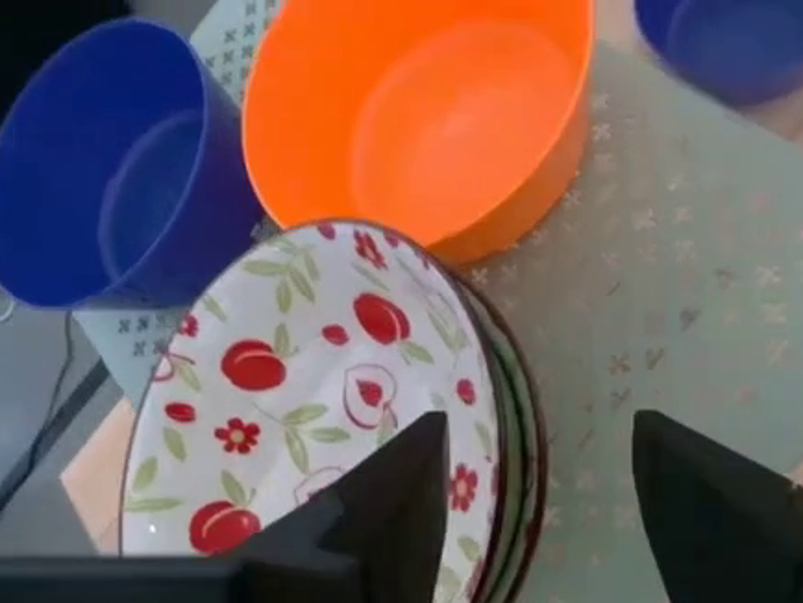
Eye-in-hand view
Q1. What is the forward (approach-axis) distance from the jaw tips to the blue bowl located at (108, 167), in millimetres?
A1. Approx. 192 millimetres

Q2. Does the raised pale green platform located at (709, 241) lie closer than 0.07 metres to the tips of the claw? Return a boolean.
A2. False

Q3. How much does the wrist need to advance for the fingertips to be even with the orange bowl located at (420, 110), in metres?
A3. Approx. 0.15 metres

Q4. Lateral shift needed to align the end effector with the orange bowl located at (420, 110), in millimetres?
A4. 38 millimetres to the left

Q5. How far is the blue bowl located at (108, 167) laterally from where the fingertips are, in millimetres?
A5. 191 millimetres to the left

